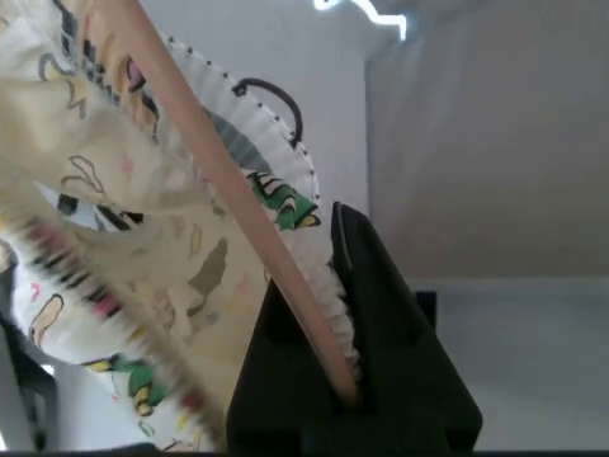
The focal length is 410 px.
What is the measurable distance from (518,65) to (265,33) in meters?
0.75

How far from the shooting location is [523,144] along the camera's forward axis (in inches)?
41.63

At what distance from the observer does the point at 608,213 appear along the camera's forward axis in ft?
2.95

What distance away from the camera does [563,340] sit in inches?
39.91

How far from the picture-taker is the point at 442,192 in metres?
1.25

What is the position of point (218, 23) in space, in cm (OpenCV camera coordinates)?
(-26.0, -62.2, 123.8)

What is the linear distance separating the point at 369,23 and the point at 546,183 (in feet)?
2.95

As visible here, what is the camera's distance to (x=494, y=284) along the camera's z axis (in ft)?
3.62

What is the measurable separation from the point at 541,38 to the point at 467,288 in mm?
667

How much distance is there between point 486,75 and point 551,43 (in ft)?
0.57

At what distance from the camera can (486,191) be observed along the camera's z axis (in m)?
1.13

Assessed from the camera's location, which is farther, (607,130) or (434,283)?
(434,283)

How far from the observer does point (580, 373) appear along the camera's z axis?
98.4cm

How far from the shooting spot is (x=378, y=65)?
1.52 metres

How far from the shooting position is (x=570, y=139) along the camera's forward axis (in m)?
0.97

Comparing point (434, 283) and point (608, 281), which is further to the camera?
point (434, 283)

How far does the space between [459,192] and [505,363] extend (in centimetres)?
48.8

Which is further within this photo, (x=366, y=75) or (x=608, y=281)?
(x=366, y=75)

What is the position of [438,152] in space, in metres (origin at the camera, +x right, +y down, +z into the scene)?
(0.408, -0.230, 1.271)

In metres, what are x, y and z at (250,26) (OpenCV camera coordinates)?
(-0.171, -0.639, 1.292)

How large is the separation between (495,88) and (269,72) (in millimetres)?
670
